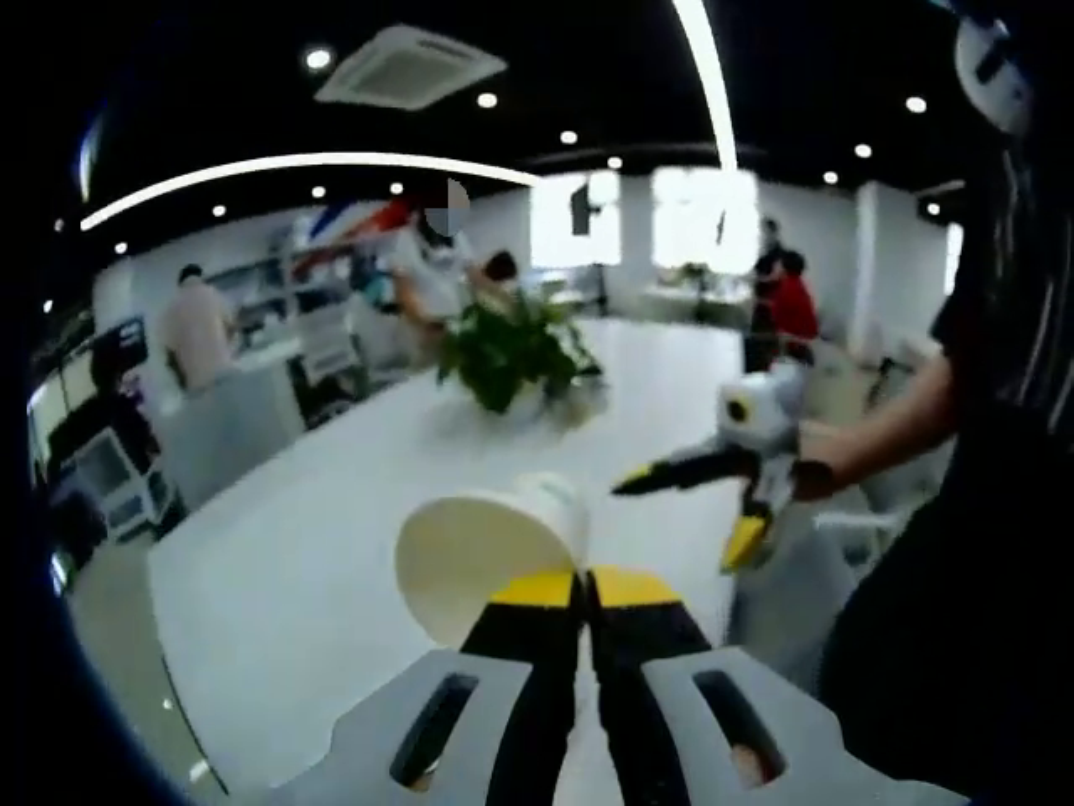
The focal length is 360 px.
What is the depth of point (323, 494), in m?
0.66
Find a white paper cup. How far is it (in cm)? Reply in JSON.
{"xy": [472, 541], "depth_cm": 10.2}
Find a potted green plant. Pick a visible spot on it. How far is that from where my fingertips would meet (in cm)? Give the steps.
Where the fingertips would meet: pixel (567, 550), depth ≈ 12.4 cm
Potted green plant: pixel (524, 345), depth ≈ 80.9 cm
Forward = object depth - fingertip depth = 80.9 - 12.4 = 68.5 cm
Right of the fingertips ≈ -11.2 cm
Down from the fingertips ≈ -20.7 cm
Total distance = sqrt(forward^2 + right^2 + down^2) = sqrt(68.5^2 + (-11.2)^2 + (-20.7)^2) = 72.4 cm
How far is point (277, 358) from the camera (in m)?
2.00
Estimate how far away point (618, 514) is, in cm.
61.8
